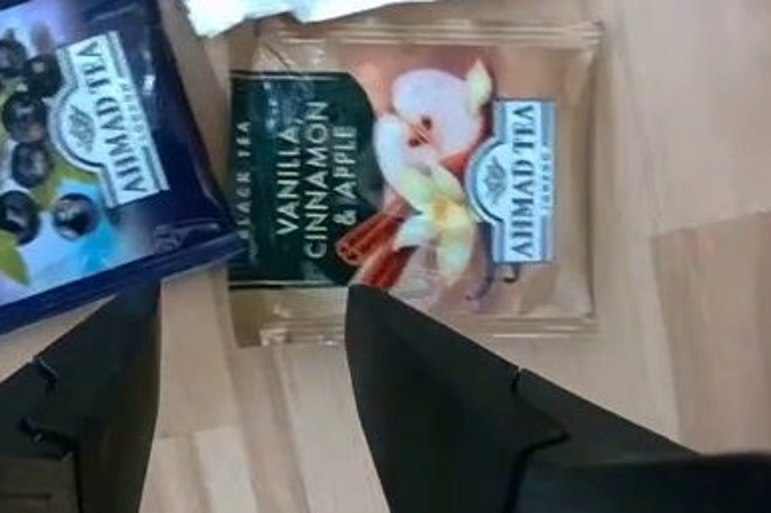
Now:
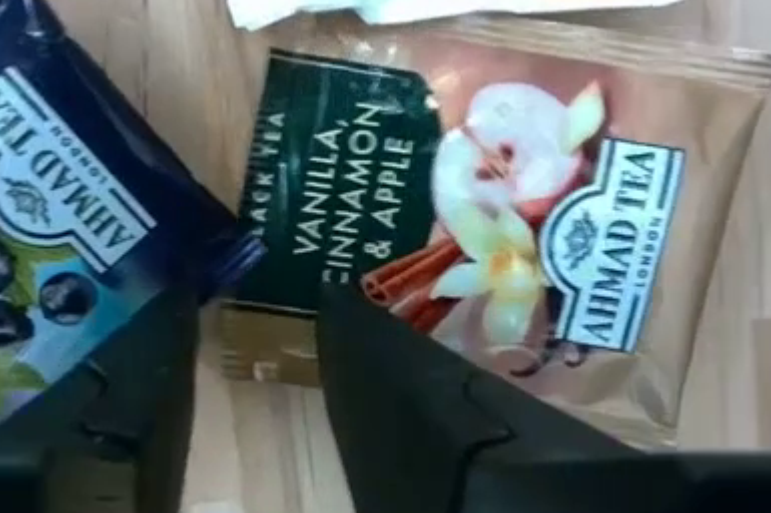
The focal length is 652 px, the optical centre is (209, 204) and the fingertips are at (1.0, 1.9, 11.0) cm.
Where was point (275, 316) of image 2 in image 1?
[270, 290]
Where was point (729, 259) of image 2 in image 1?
[601, 178]
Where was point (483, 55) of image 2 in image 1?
[393, 51]
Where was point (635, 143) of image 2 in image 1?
[518, 100]
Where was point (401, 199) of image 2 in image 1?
[355, 173]
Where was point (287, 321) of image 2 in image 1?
[281, 293]
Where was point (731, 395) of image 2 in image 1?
[636, 288]
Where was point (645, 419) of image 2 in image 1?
[575, 317]
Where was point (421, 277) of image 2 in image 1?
[383, 235]
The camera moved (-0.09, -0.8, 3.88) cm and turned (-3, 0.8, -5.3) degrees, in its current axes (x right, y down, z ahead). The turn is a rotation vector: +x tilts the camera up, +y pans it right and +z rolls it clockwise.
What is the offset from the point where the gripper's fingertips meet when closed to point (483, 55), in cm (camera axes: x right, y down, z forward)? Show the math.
Match in image 1: (393, 51)
Lens distortion: small
Without the rotation = (393, 51) rotated by (3, -0.8, 5.3) degrees = (401, 33)
Shift in x = 401 - 483 = -82 px
Pixels from centre = 401 - 209 = 192 px
Depth = (focal length · move right - pixels from centre · move ahead) / shift = (652 · (-0.09) - 192 · 3.88) / (-82) = (-58.68 - 744.96) / (-82) = -803.64 / (-82) = 9.8 cm
Right of the camera = (x - centre x) · depth / focal length = (483 - 209) · 9.8 / 652 = 4.1 cm
Down from the camera = (y - centre y) · depth / focal length = (55 - 204) · 9.8 / 652 = -2.2 cm
Offset = (right, down, depth) - fingertips = (4.1, -2.2, 9.8) - (1.0, 1.9, 11.0) = (3.1, -4.1, -1.2) cm
Between the fingers? no
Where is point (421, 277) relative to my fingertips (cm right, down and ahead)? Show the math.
Match in image 1: (383, 235)
Lens distortion: small
Without the rotation = (383, 235) rotated by (3, -0.8, 5.3) degrees = (371, 216)
Shift in y = 216 - 277 = -61 px
Pixels from centre = 216 - 204 = 12 px
Depth = (focal length · move down - pixels from centre · move ahead) / shift = (652 · (-0.8) - 12 · 3.88) / (-61) = (-521.6 - 46.56) / (-61) = -568.16 / (-61) = 9.3 cm
Right of the camera = (x - centre x) · depth / focal length = (421 - 209) · 9.3 / 652 = 3.0 cm
Down from the camera = (y - centre y) · depth / focal length = (277 - 204) · 9.3 / 652 = 1.0 cm
Offset = (right, down, depth) - fingertips = (3.0, 1.0, 9.3) - (1.0, 1.9, 11.0) = (2.0, -0.9, -1.7) cm
Between the fingers? maybe
